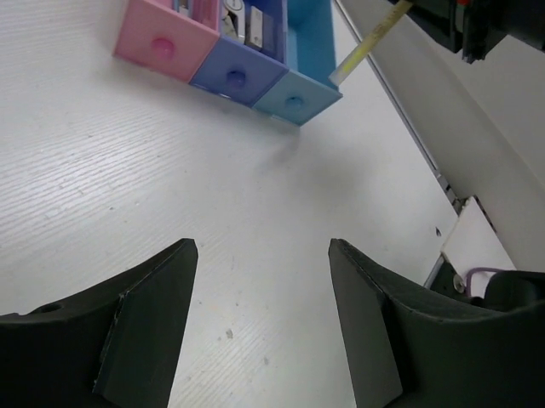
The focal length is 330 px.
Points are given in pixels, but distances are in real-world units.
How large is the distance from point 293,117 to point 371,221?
0.579 ft

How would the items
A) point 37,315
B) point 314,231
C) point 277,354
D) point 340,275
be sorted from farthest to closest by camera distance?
point 314,231 > point 277,354 > point 340,275 > point 37,315

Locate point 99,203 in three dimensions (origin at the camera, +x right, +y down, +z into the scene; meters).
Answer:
(-0.140, -0.004, 0.264)

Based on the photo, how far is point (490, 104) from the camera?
0.57m

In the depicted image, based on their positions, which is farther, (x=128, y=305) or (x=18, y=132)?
(x=18, y=132)

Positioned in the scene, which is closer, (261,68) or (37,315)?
(37,315)

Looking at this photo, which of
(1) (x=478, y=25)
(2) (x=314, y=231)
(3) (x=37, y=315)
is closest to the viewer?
(3) (x=37, y=315)

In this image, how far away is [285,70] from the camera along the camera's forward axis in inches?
12.81

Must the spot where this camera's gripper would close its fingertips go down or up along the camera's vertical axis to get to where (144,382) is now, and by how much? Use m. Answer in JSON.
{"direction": "down", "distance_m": 0.032}

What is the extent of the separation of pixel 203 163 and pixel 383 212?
10.83 inches

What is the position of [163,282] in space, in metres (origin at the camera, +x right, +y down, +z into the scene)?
(-0.036, 0.024, 0.107)

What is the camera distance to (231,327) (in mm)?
299

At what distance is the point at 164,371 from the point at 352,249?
0.251 ft

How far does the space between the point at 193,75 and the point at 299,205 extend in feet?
0.59

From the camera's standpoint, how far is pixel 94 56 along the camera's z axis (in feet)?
0.97

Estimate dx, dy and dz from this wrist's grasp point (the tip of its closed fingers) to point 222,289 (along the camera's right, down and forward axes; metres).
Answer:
(-0.042, 0.058, 0.155)

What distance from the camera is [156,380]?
10.0cm

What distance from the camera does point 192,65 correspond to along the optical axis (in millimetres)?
319

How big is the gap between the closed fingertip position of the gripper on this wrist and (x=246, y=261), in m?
0.18

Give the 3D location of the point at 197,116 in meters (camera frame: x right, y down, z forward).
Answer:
(-0.079, -0.095, 0.340)

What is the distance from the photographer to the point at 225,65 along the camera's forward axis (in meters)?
0.32

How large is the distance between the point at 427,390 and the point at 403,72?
2.184 feet

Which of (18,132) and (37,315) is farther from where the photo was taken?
(18,132)

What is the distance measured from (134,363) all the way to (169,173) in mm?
240

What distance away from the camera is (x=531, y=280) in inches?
14.64

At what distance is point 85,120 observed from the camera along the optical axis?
10.83 inches

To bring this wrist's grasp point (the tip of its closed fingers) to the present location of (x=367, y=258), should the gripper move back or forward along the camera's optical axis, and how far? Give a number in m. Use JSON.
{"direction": "back", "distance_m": 0.036}
